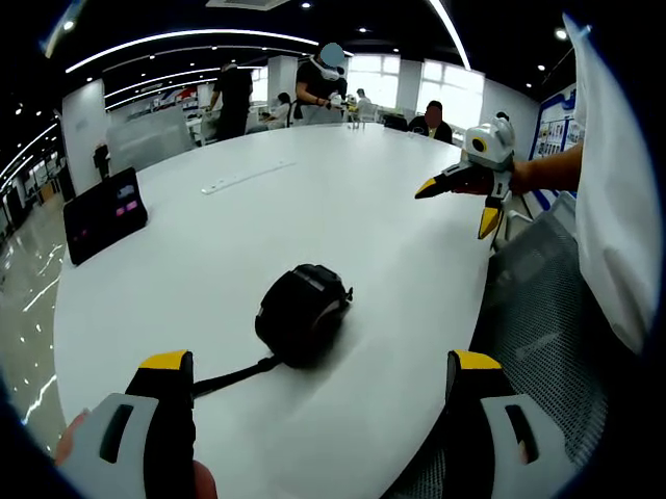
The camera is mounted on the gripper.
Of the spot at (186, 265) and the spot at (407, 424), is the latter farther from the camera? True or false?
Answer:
False
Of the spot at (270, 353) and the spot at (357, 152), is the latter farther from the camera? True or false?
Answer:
True
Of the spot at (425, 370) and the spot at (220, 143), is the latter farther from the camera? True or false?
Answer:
True
